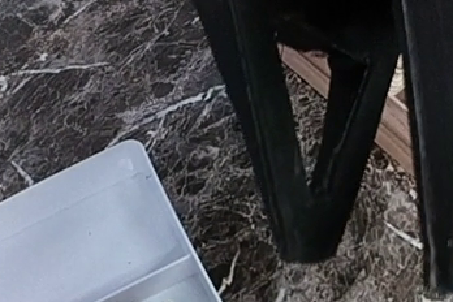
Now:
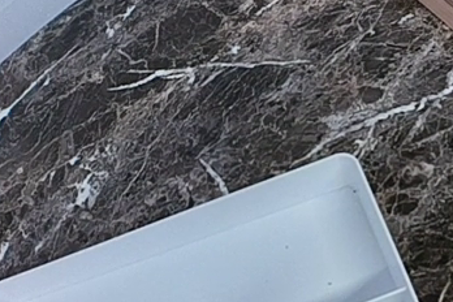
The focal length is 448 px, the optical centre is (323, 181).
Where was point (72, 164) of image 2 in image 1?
out of view
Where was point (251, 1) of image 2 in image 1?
[60, 11]
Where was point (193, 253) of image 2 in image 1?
[8, 248]
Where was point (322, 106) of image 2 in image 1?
[118, 103]
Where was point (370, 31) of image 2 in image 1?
[165, 32]
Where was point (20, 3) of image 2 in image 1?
out of view
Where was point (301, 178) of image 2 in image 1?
[94, 169]
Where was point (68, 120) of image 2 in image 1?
out of view
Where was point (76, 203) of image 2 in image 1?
out of view
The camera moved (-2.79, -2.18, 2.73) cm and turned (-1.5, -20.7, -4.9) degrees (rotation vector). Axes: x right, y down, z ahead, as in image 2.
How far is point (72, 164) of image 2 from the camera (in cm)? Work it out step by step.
Match in image 1: out of view, so can't triangulate
Depth by eye: about 31.4 cm
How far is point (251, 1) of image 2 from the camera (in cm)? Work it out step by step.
Match in image 1: (60, 11)
Lens distortion: too large to triangulate
Depth by eye: about 36.5 cm
